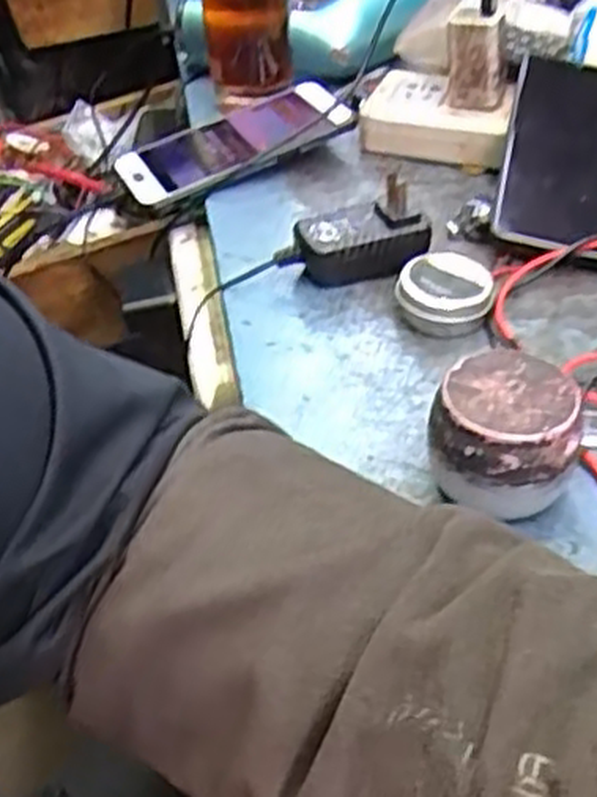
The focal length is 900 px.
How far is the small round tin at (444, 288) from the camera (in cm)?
48.4
